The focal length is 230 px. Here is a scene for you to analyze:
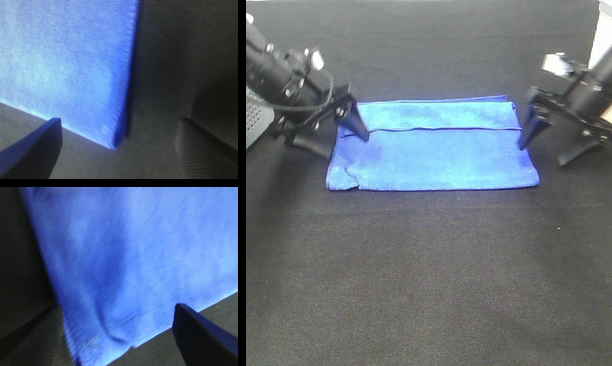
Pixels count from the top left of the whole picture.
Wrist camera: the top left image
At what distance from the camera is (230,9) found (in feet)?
0.368

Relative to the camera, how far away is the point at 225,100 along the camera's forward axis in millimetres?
124

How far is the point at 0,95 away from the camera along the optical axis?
0.215 m

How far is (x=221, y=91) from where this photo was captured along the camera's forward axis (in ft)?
0.404

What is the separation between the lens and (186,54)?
0.124m
